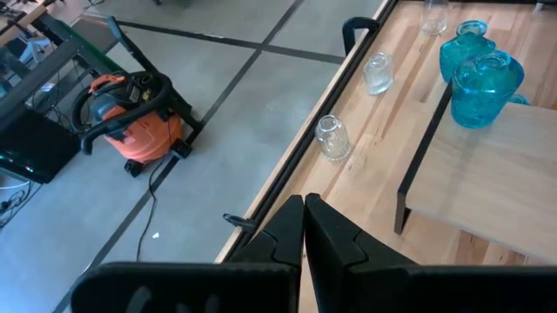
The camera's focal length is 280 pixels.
- Check whether the spot at [144, 186] lies at a greater depth than the spot at [200, 75]. Reply YES or NO.
- NO
- Check whether the spot at [422, 176] lies at a greater depth than the spot at [136, 133]. Reply YES or NO.
- NO
- Check whether the spot at [396, 183] lies at a greater depth than the spot at [147, 178]. Reply YES or NO.
- NO
- Along the viewing direction, how far away is the spot at [30, 250]? Reply in plain English.
- The camera is separated from the spot at [30, 250] by 6.5 ft.
- Next, the distance between the spot at [30, 250] and the spot at [396, 183]. Reply in plain English.
- The actual distance between the spot at [30, 250] and the spot at [396, 183] is close to 8.4 ft.
- Estimate, in the real 3D scene, the distance from the spot at [136, 133] to the spot at [422, 176]. Reply in plain English.
- The spot at [422, 176] lies at a distance from the spot at [136, 133] of about 5.6 ft.
- Based on this photo, what's the distance between the spot at [144, 186] and the spot at [147, 178]? Reply in plain English.
- The straight-line distance between the spot at [144, 186] and the spot at [147, 178] is 0.2 ft.
